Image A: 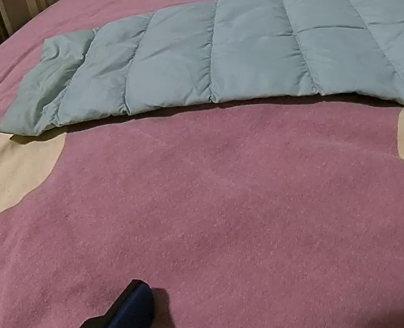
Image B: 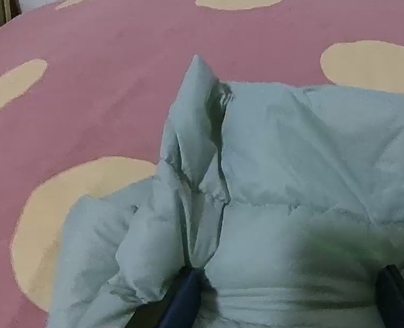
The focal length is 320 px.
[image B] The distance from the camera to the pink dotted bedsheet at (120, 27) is 34.6 centimeters.
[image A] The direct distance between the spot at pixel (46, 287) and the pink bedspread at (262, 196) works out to 10.2 centimeters.
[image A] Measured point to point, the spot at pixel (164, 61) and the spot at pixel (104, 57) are 5.7 centimeters apart.
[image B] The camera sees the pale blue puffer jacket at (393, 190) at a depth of 10.4 centimeters.
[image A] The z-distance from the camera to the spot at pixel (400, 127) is 13.3 centimeters.
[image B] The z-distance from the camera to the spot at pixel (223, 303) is 10.3 centimeters.
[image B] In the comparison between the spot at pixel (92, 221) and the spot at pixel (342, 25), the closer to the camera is the spot at pixel (92, 221).
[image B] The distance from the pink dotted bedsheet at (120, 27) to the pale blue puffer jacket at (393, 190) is 33.9 centimeters.
